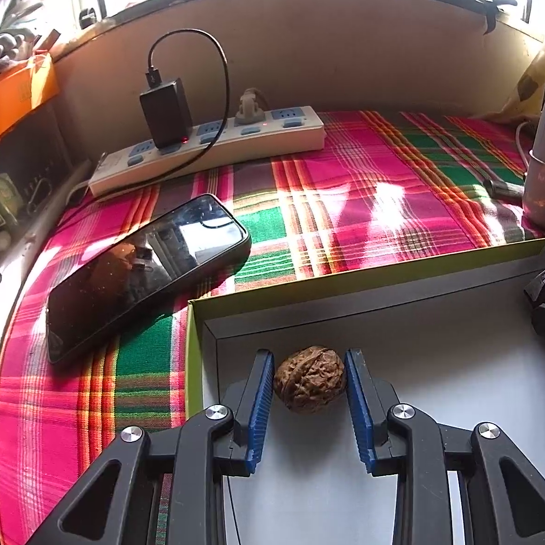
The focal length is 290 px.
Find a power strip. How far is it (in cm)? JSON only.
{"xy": [296, 129], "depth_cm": 24.2}
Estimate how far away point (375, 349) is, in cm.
13.3
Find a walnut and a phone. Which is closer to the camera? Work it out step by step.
Walnut: at (309, 378), depth ≈ 10.4 cm
Phone: at (195, 242), depth ≈ 17.2 cm
Depths: 10.4 < 17.2
Answer: walnut
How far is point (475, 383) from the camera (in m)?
0.12
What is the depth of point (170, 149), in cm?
24.0
